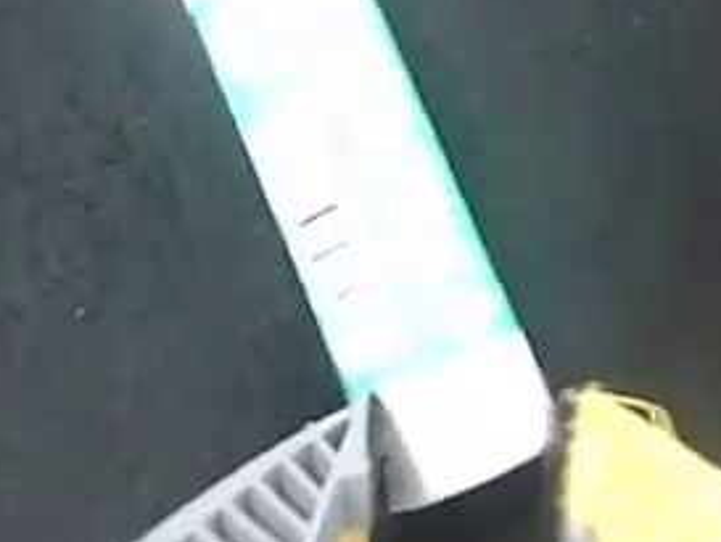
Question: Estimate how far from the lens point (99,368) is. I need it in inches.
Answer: 6.3 in.

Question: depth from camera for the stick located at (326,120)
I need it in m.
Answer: 0.140 m.

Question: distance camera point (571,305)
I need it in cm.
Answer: 15.7 cm.

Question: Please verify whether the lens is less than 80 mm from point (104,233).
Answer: No.

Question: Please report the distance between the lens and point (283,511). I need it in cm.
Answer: 11.5 cm.

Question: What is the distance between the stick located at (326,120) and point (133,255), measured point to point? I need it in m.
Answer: 0.037 m.

